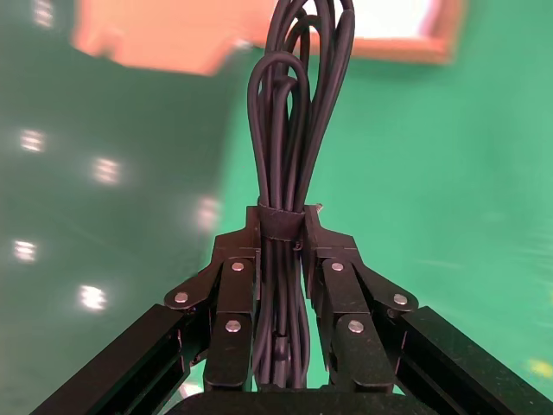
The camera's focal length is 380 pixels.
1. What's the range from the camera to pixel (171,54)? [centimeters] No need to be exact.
Roughly 41 centimeters.
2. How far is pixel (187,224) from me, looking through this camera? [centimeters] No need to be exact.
Roughly 45 centimeters from the viewpoint.
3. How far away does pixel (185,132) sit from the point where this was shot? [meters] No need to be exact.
Roughly 0.44 meters.
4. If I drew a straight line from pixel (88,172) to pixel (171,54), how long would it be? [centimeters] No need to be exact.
I get 23 centimeters.
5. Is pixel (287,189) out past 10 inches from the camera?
No.
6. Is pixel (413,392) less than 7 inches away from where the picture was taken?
Yes.
